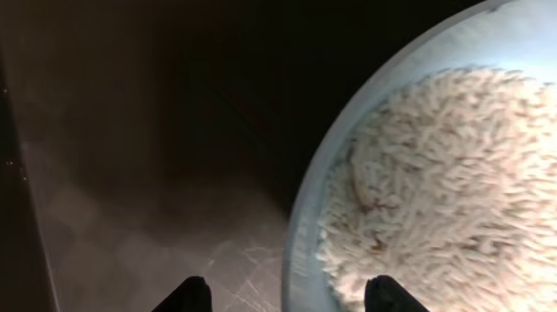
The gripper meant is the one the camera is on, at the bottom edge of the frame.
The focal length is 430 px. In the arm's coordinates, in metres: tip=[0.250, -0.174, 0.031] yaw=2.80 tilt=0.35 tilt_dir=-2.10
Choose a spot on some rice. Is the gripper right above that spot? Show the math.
Rice: pixel (480, 200)
Spot straight below the gripper: (274, 243)
Offset right in the image ≈ 0.059 m
Offset up in the image ≈ 0.016 m
Image right, in the arm's axes = (cos(yaw), sin(yaw)) = (cos(2.80), sin(2.80)) = (-0.942, 0.335)
Image up, in the arm's axes = (-sin(yaw), cos(yaw)) = (-0.335, -0.942)
Move = offset right × image right + offset up × image up = 0.059 × (-0.942, 0.335) + 0.016 × (-0.335, -0.942) = (-0.061, 0.005) m
Goal = tip + move = (0.250, -0.174) + (-0.061, 0.005) = (0.189, -0.169) m
Length of the move = √((-0.061)² + 0.005²) = 0.061 m
Lined up (within 0.02 m)? 0.061 ≥ 0.02, so no
